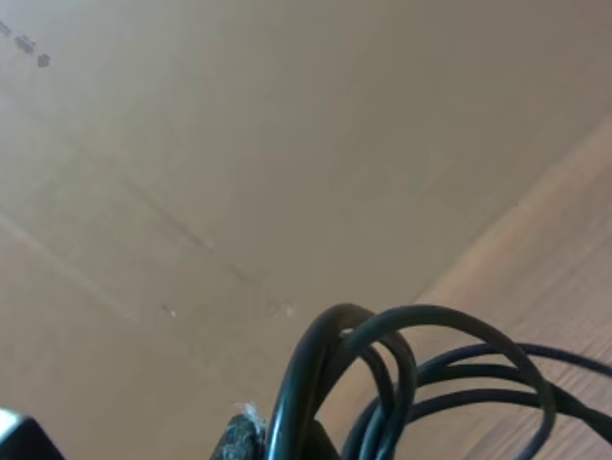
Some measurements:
Comparing pixel x=404, y=30 and pixel x=590, y=436, the more distant object is pixel x=404, y=30.
Pixel x=78, y=61 and pixel x=122, y=306 differ in depth, and the closer of them is pixel x=78, y=61.
From where the picture was taken, pixel x=2, y=330 is about 71.7 cm away.
Pixel x=162, y=304 is at a depth of 71.5 cm.
In this image, the depth of pixel x=250, y=13 is roughly 60.4 cm.
A string stretched from pixel x=122, y=306 to pixel x=2, y=330 would measure 16.3 cm.
